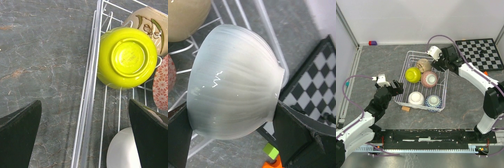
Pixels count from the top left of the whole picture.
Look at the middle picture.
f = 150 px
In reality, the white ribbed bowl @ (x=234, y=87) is 0.07m wide.
